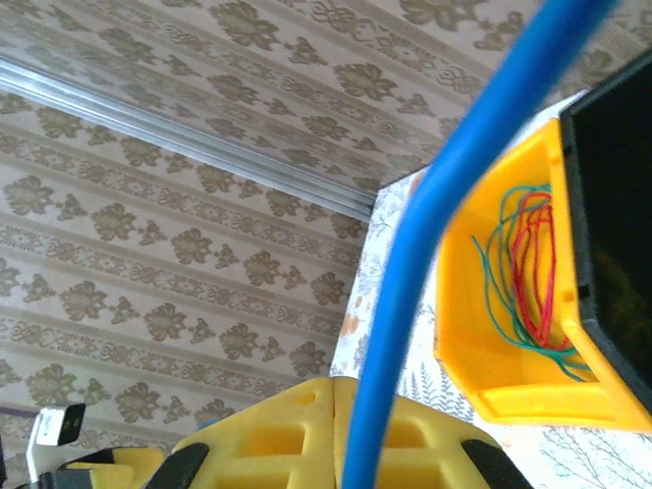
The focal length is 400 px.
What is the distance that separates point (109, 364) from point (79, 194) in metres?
0.295

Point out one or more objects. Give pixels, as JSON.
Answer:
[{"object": "blue cable", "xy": [433, 200]}]

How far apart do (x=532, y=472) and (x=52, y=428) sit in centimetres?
46.0

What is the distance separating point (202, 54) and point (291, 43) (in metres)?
0.133

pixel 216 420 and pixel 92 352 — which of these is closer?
pixel 92 352

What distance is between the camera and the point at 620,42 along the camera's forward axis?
0.290m

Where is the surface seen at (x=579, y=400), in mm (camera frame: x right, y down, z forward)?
(140, 88, 220)

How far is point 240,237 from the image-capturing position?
2.470 ft

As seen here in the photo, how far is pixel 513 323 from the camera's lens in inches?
12.39

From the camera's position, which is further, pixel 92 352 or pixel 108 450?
pixel 92 352

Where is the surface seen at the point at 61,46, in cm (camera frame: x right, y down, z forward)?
(-36.8, -27.2, 54.1)

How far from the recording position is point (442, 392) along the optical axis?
39.3cm

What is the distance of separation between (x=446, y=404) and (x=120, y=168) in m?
0.644

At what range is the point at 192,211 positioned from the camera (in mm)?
729

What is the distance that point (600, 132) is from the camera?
0.783ft

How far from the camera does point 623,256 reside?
8.22 inches

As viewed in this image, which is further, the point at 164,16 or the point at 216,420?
the point at 216,420

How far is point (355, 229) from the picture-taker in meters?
0.823
